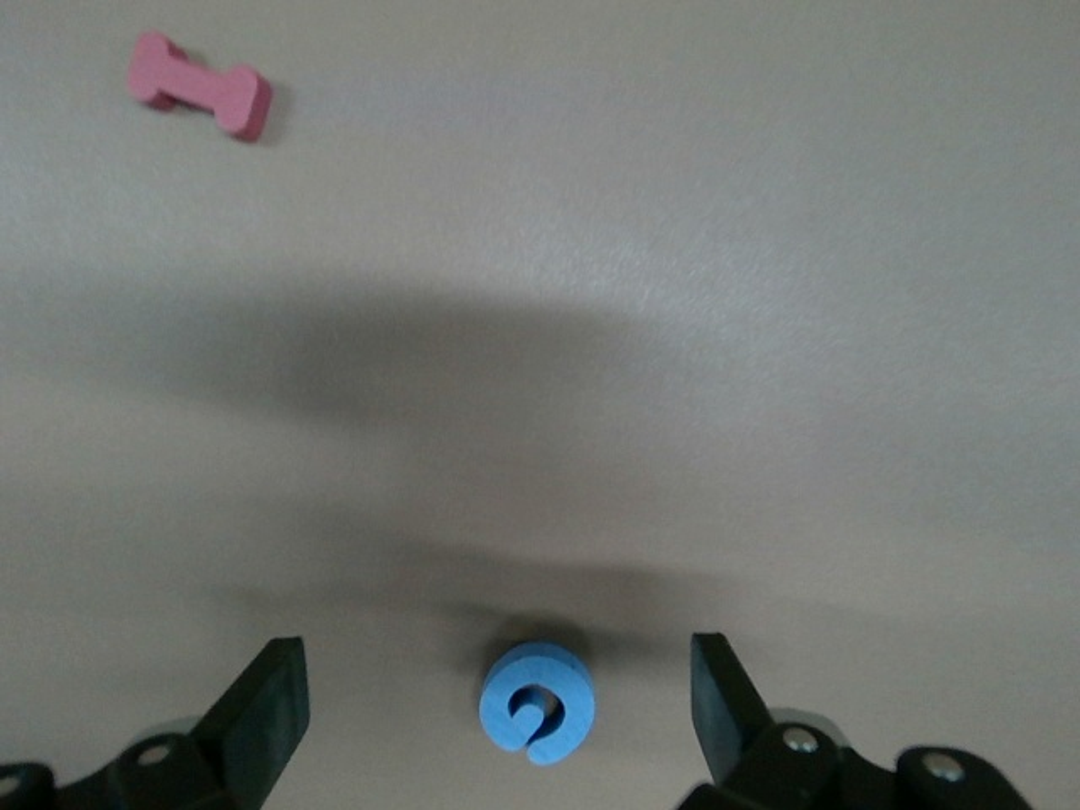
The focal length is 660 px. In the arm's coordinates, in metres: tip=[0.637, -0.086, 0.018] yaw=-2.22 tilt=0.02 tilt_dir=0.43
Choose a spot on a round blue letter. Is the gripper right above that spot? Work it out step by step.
Round blue letter: pixel (535, 704)
Going straight down, the gripper lands at: (508, 602)
Gap right in the image ~ 0.008 m
Gap up in the image ~ -0.025 m
Image right, in the arm's axes = (cos(yaw), sin(yaw)) = (cos(-2.22), sin(-2.22)) = (-0.605, -0.797)
Image up, in the arm's axes = (-sin(yaw), cos(yaw)) = (0.797, -0.605)
Move = gap right * image right + gap up * image up = 0.008 * (-0.605, -0.797) + (-0.025) * (0.797, -0.605) = (-0.025, 0.009) m
Target = tip + move = (0.637, -0.086) + (-0.025, 0.009) = (0.612, -0.077) m
Length of the move = sqrt((-0.025)**2 + 0.009**2) = 0.027 m
Lined up (within 0.02 m)? 0.027 >= 0.02, so no
